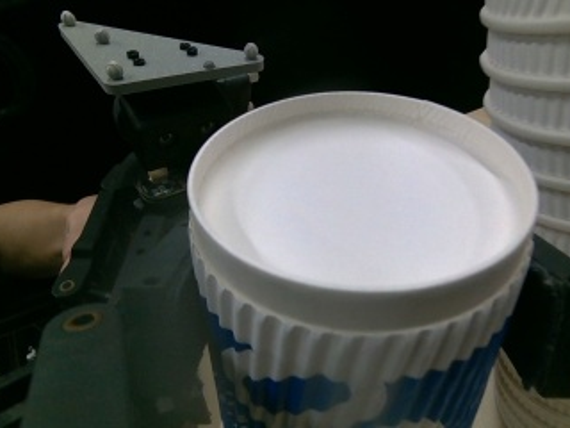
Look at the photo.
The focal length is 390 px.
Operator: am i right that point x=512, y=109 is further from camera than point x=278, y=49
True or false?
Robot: false
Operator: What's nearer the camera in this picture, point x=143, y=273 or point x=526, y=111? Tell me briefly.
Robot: Between point x=143, y=273 and point x=526, y=111, the lens is nearest to point x=143, y=273.
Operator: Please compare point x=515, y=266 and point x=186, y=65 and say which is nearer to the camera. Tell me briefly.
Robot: In the comparison between point x=515, y=266 and point x=186, y=65, the closer to the camera is point x=515, y=266.
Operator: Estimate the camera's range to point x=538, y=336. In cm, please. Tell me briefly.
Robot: The distance from the camera to point x=538, y=336 is 7.1 cm.
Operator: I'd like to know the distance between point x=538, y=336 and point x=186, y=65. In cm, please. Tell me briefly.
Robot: The distance separating point x=538, y=336 and point x=186, y=65 is roughly 14.8 cm.
